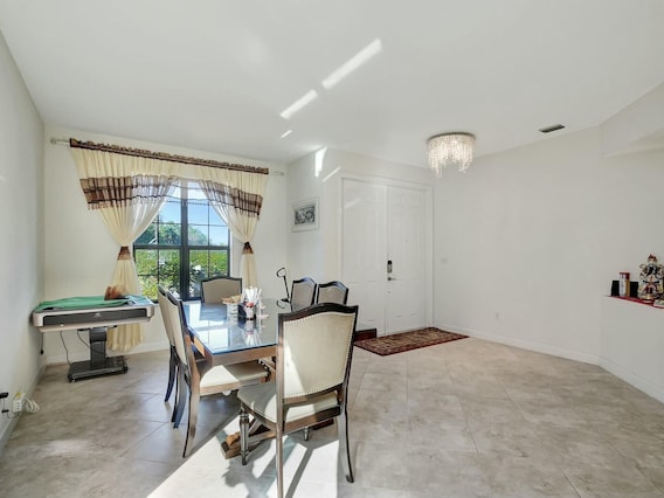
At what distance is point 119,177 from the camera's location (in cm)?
419

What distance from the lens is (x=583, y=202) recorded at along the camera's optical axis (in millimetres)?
3881

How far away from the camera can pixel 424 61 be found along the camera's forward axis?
2.51 meters

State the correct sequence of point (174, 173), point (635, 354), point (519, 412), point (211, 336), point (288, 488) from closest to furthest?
point (288, 488)
point (211, 336)
point (519, 412)
point (635, 354)
point (174, 173)

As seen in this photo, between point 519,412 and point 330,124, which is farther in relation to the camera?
point 330,124

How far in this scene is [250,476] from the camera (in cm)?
197

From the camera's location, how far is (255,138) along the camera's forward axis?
4239 millimetres

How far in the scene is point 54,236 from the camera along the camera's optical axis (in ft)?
13.0

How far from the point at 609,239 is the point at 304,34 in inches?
149

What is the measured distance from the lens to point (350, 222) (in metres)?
4.85

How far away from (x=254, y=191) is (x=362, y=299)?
88.5 inches

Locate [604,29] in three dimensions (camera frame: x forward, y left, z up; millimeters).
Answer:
(2128, -1760, 1412)

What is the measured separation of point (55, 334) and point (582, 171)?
630 cm

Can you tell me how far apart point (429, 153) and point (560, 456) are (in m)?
3.34

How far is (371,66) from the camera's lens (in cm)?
257

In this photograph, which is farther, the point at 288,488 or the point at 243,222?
the point at 243,222

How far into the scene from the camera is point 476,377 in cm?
345

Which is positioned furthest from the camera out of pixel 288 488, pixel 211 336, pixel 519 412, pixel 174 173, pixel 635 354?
pixel 174 173

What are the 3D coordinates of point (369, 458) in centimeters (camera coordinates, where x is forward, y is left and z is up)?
(211, -24, -130)

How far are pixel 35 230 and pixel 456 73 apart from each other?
4.13m

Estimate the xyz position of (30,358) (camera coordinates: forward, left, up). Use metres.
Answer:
(3.24, 2.74, -1.00)

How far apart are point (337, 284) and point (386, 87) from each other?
1749mm

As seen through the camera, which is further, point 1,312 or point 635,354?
point 635,354
